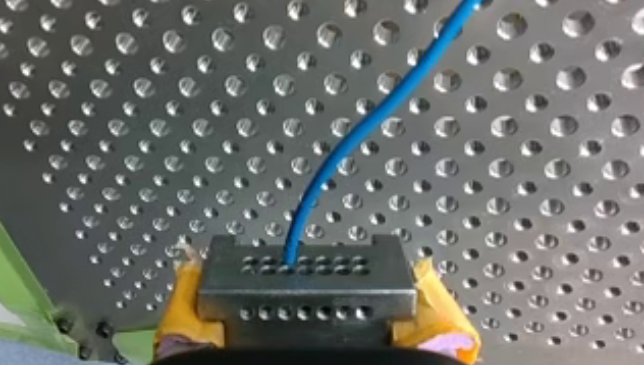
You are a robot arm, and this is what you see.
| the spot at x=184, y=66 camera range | 240 millimetres |
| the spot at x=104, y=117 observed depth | 266 millimetres |
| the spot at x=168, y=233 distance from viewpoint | 312 millimetres |
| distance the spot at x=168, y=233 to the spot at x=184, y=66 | 104 millimetres |
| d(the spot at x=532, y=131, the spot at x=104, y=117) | 176 millimetres |
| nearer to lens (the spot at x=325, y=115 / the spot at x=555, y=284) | The spot at x=325, y=115 |
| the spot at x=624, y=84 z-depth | 213 millimetres |
